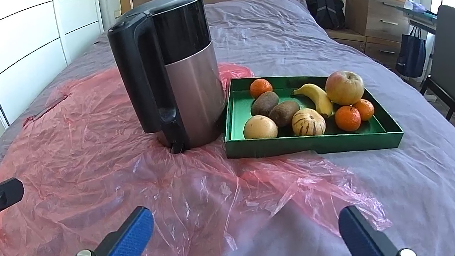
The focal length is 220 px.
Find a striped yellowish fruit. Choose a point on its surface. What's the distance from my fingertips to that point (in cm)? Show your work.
Where the fingertips would meet: at (247, 205), depth ≈ 12.9 cm
Striped yellowish fruit: at (308, 122), depth ≈ 32.2 cm
Ahead = object depth - fingertip depth = 32.2 - 12.9 = 19.3 cm
Right of the fingertips ≈ 9.3 cm
Down from the fingertips ≈ -6.8 cm
Straight-line distance = √(ahead² + right² + down²) = √(19.3² + 9.3² + (-6.8)²) = 22.5 cm
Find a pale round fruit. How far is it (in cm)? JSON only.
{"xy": [260, 127], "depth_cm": 32.4}
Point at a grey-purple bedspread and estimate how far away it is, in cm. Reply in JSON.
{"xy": [414, 190], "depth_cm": 23.4}
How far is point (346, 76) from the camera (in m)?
0.361
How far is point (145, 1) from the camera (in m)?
1.475
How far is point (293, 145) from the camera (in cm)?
31.5
